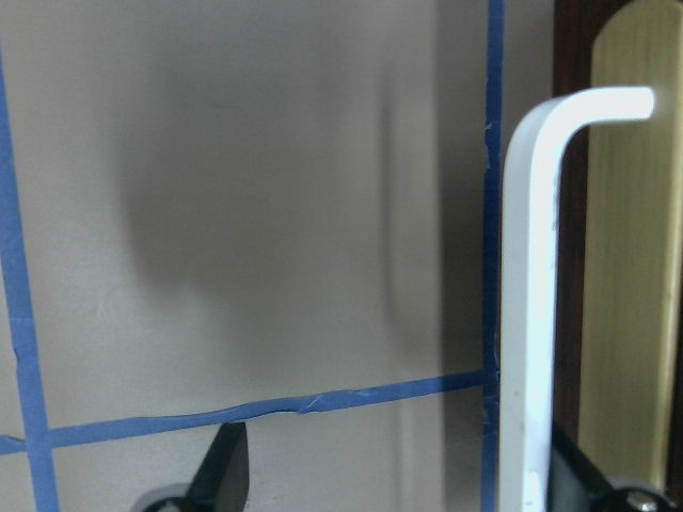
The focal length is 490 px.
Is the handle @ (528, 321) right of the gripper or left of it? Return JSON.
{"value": "right"}

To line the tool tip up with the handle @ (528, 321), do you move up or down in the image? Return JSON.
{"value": "up"}

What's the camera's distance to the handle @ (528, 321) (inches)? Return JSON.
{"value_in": 5}

